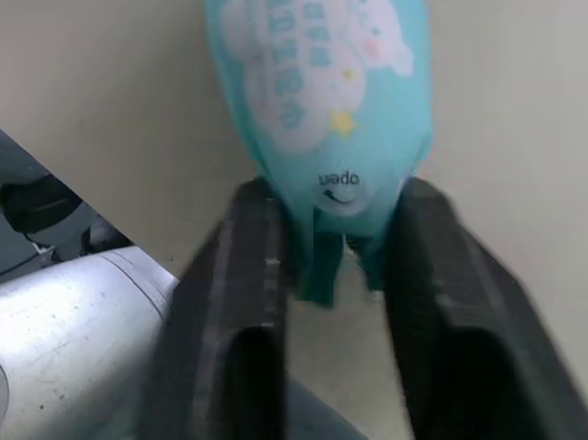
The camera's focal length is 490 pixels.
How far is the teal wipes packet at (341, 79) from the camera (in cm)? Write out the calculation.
Physical size ≈ 3.6 cm
Edge pixels: (225, 97), (429, 67)
Apparent size = √((429 - 225)² + (97 - 67)²) = 206 px
Depth = focal length · physical size / apparent size = 490 · 3.6 / 206 = 8.6 cm
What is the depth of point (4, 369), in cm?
23.6
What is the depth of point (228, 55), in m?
0.084
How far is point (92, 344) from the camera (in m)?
0.273
